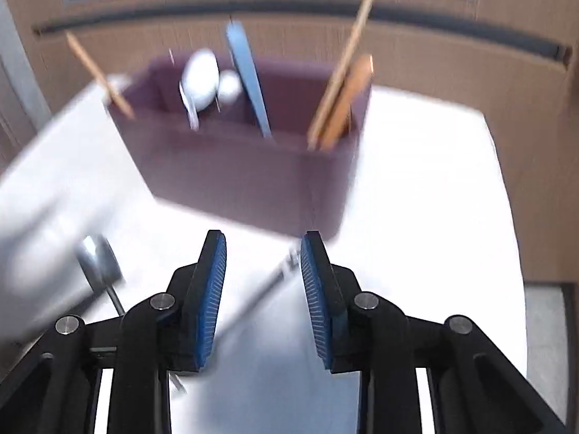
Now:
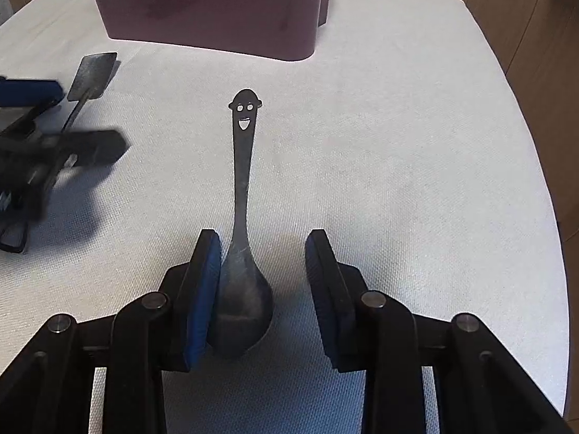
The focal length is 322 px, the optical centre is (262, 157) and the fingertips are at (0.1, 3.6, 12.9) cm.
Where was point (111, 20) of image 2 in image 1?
[152, 180]
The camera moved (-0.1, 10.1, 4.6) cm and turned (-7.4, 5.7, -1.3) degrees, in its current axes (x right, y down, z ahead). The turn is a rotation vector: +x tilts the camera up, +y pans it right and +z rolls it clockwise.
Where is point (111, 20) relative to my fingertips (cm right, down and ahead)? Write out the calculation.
Match in image 1: (152, 180)
Lens distortion: too large to triangulate
Depth ~ 22.2 cm
Right of the camera ~ -12.2 cm
Down from the camera ~ -11.1 cm
Offset = (right, down, depth) - fingertips = (-12.2, -11.1, 22.2) - (0.1, 3.6, 12.9) = (-12.3, -14.7, 9.3) cm
If I closed now, would that point be between the fingertips? no
